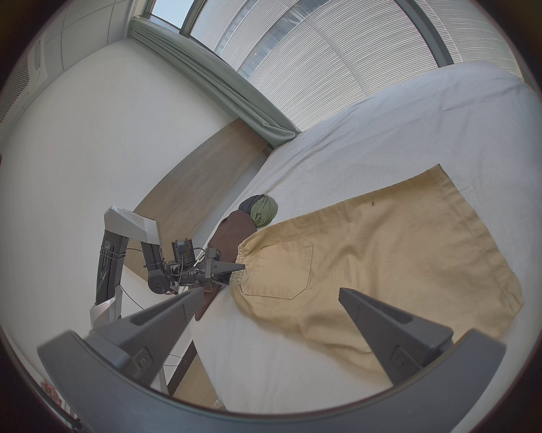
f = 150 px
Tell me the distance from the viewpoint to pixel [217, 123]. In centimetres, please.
113.2 cm or so.
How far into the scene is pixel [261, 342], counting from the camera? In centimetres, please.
21.0 cm, roughly.
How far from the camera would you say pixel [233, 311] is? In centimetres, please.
Approximately 31.4 cm.
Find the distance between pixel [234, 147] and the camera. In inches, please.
The depth is 45.3 in.
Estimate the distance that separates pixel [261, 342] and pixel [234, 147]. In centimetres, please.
Estimated: 127.0 cm.
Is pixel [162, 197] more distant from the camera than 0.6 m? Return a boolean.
True
